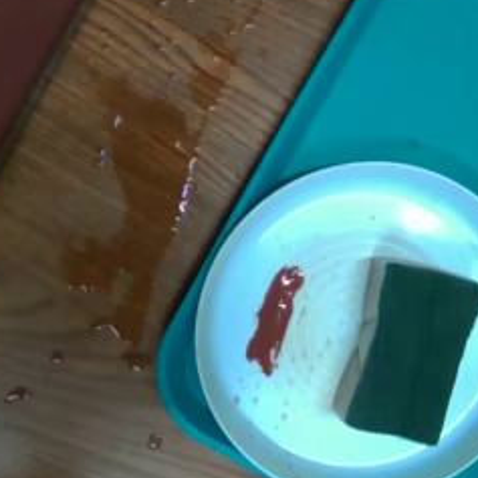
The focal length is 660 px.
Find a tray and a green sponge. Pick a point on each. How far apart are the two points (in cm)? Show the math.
Tray: pixel (464, 41), depth ≈ 35.1 cm
Green sponge: pixel (424, 301), depth ≈ 33.9 cm
Offset in the image plane ≈ 14.3 cm
Depth offset = 35.1 − 33.9 = 1.2 cm
Total distance = √(offset in the image plane² + depth offset²) = √(14.3² + 1.2²) = 14.4 cm
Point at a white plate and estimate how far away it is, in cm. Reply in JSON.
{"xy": [355, 212], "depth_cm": 35.9}
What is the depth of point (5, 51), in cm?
34.7
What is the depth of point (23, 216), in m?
0.363
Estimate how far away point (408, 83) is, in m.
0.354
